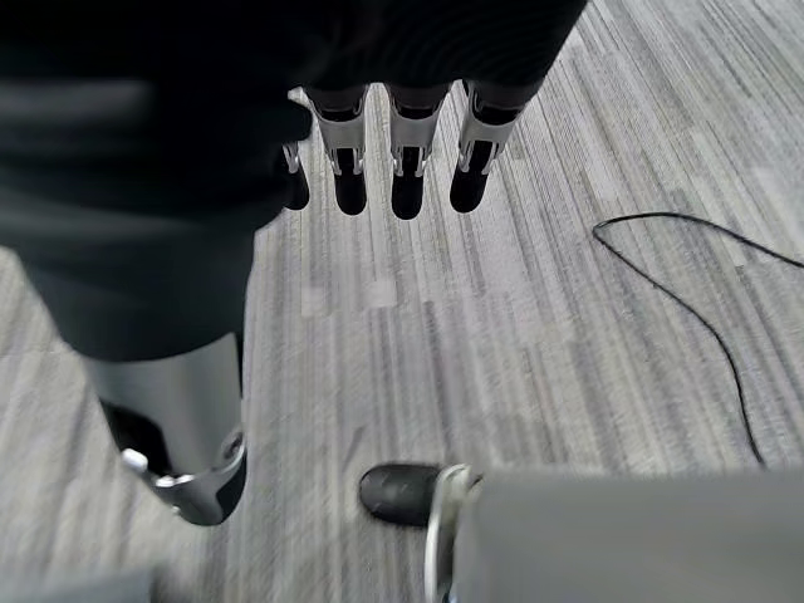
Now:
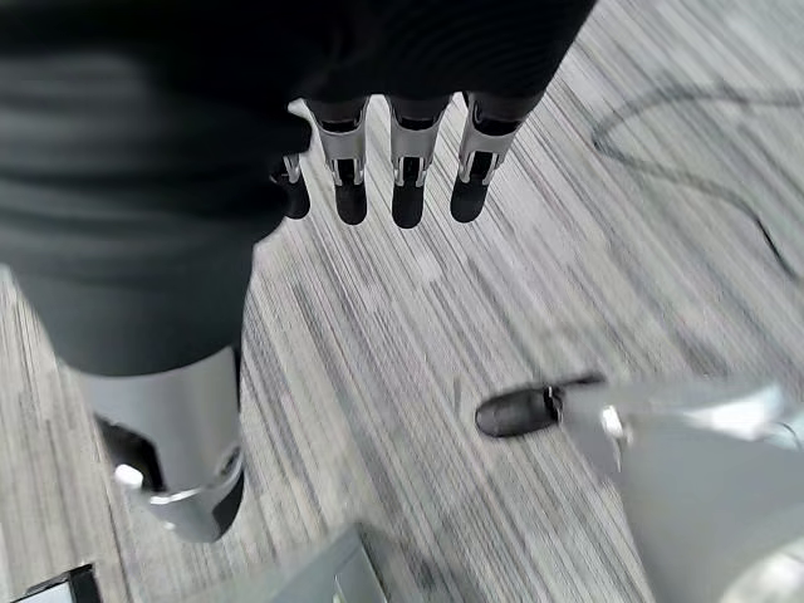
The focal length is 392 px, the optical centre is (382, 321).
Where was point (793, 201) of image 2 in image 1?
[781, 364]
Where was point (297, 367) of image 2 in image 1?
hidden
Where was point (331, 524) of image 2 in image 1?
[131, 553]
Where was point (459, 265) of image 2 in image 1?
[416, 303]
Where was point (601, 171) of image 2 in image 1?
[590, 263]
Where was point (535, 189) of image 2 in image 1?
[518, 256]
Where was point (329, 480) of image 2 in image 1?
hidden
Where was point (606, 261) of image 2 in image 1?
[567, 356]
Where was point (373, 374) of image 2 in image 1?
[268, 388]
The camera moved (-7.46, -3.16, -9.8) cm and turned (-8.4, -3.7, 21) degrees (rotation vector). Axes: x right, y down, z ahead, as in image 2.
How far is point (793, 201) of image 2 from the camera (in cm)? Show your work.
In image 1: (781, 364)
Lens distortion: small
Corrected for the turn = (781, 364) rotated by (8.4, 3.7, -21) degrees = (823, 144)
Parallax in y = 144 − 201 = -57 px
Pixels from centre = 144 − 321 = -177 px
Depth = (focal length × move down − pixels from centre × move ahead) ÷ parallax = (392 × (-3.16) − (-177) × (-9.8)) ÷ (-57) = (-1238.72 − 1734.6) ÷ (-57) = -2973.32 ÷ (-57) = 52.2 cm
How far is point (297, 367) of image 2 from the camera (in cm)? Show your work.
In image 1: hidden, so can't triangulate
Estimated depth ≈ 67.0 cm
